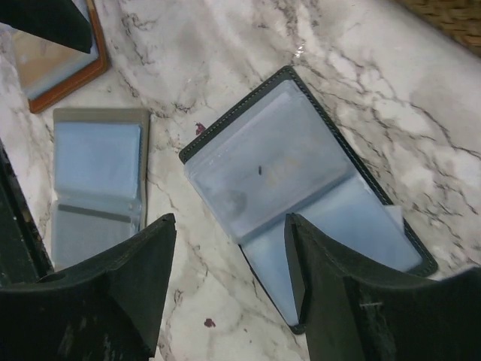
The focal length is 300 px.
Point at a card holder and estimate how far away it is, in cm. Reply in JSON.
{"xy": [274, 158], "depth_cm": 18.6}
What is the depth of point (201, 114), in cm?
22.6
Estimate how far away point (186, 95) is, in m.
0.230
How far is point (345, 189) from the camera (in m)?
0.178
